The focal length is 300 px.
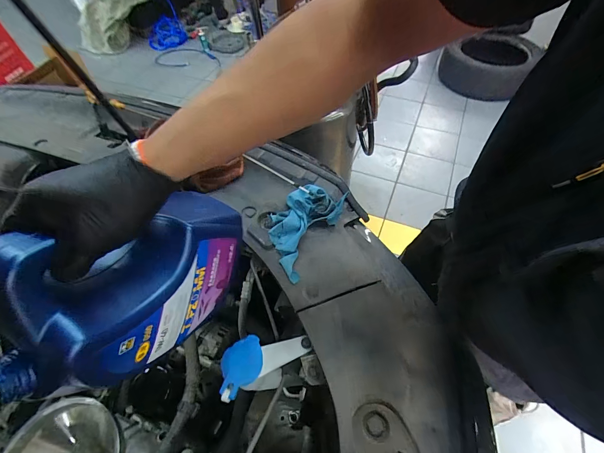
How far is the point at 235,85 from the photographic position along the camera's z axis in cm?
26.7

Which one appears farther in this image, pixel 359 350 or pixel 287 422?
pixel 287 422

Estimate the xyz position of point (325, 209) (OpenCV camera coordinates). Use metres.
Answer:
(0.042, -0.030, 0.536)

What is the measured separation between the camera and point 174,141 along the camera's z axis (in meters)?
0.256

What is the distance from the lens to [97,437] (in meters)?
0.416

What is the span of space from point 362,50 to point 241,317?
0.512 metres

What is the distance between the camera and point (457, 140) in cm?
228.9

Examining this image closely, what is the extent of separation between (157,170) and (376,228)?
1.642 m

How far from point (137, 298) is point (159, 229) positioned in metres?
0.074

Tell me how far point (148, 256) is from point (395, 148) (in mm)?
2188

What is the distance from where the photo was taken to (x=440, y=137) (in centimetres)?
228.1

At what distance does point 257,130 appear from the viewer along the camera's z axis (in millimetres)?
300

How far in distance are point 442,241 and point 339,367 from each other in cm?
34.0

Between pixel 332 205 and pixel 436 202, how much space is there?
1509 millimetres

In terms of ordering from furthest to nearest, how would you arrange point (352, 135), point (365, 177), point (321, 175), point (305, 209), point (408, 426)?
point (365, 177)
point (352, 135)
point (321, 175)
point (305, 209)
point (408, 426)

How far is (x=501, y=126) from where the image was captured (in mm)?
308

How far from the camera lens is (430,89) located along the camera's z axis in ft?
7.557

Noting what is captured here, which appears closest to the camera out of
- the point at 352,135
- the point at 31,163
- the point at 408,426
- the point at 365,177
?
the point at 408,426

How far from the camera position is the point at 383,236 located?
1.771 m

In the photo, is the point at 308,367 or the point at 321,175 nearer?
the point at 308,367

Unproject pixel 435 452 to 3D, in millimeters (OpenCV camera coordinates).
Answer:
(147, 249, 329)

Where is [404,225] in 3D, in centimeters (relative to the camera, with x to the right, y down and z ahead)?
(61.3, -0.7, 179.9)

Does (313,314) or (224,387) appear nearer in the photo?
(224,387)
